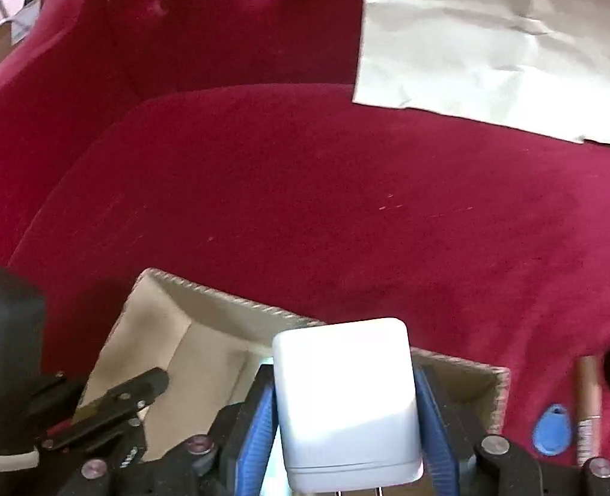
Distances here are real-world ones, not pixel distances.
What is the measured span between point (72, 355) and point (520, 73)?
515mm

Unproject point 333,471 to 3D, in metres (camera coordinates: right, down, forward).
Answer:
(0.006, 0.062, 0.089)

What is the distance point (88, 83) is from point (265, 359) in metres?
0.494

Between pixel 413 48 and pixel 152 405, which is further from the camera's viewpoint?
pixel 413 48

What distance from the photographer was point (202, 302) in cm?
21.5

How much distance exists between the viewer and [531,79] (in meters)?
0.310

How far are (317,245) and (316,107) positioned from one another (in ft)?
0.610

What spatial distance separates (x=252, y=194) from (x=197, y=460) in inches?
10.96

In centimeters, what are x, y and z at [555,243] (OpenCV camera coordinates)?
(19.5, -0.7, 24.2)

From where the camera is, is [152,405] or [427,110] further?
[427,110]

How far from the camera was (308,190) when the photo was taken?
0.318m

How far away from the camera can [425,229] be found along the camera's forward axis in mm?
273

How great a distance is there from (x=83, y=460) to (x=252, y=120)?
36.2 cm

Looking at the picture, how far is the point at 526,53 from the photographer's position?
30.0 centimetres

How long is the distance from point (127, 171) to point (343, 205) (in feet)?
0.882

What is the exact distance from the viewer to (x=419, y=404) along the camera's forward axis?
0.094m

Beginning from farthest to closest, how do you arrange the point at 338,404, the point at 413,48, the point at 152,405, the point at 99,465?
1. the point at 413,48
2. the point at 152,405
3. the point at 338,404
4. the point at 99,465

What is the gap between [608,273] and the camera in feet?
0.712

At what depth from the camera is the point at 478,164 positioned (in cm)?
29.9

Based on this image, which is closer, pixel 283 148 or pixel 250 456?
pixel 250 456

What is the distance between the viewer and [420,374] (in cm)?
10.1

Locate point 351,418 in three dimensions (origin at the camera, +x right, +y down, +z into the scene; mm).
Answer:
(12, 47, 93)

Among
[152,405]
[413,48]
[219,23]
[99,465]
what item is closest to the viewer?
[99,465]
